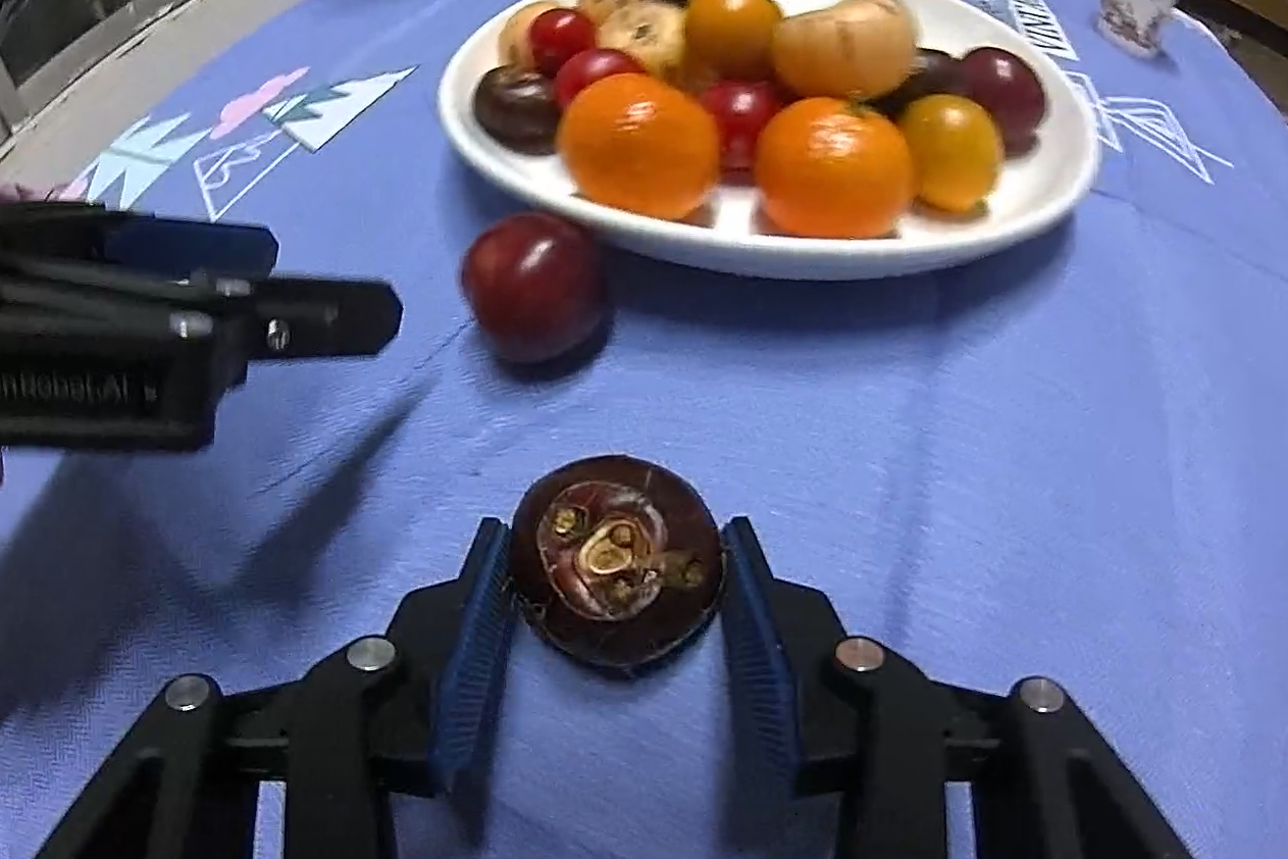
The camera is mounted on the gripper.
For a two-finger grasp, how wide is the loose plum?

1.4 inches.

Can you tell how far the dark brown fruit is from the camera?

4.2 inches.

